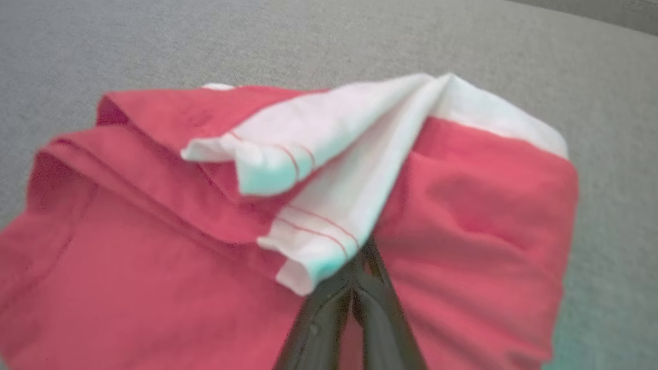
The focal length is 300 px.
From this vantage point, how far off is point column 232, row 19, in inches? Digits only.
8.6
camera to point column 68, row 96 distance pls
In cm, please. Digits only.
18.7
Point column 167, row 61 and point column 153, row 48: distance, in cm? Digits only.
2.1
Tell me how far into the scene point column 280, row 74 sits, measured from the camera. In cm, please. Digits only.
17.6
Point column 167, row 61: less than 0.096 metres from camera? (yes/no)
No.
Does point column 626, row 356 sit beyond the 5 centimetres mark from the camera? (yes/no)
Yes.
